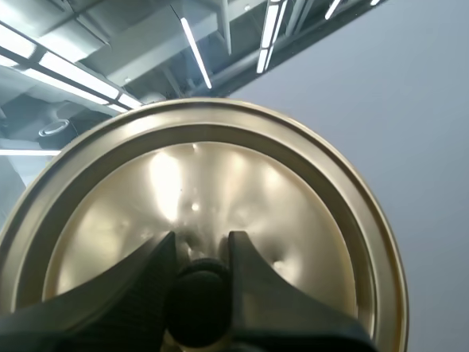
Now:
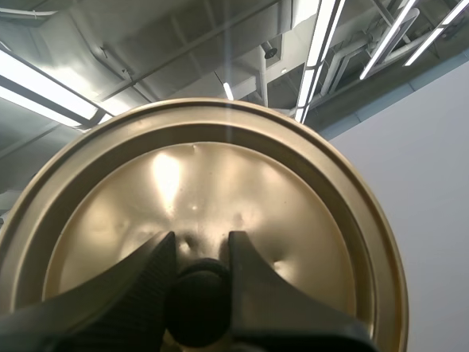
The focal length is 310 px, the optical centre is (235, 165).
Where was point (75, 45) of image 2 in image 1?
out of view
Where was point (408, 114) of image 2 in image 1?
[370, 30]
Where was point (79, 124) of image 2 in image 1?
[16, 64]
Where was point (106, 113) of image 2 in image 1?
[47, 51]
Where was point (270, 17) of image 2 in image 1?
out of view
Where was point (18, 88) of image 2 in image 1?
out of view
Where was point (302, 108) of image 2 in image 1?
[266, 49]
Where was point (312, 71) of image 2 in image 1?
[275, 7]
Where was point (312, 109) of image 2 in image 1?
[277, 51]
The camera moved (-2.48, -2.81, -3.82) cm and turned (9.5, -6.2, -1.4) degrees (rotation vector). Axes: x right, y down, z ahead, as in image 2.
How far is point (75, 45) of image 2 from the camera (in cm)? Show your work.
Match in image 1: out of view, so can't triangulate
Estimated depth ≈ 147.4 cm
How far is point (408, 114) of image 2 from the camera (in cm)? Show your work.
Match in image 1: (370, 30)
Lens distortion: small
With the camera's turn undone = (370, 30) rotated by (-9.5, 6.2, 1.4) degrees = (406, 86)
Disparity in y = 86 − 114 = -28 px
Pixels from centre = 86 − 165 = -79 px
Depth = (focal length × move down − pixels from centre × move ahead) ÷ disparity = (310 × (-2.81) − (-79) × (-3.82)) ÷ (-28) = (-871.1 − 301.78) ÷ (-28) = -1172.88 ÷ (-28) = 41.9 cm
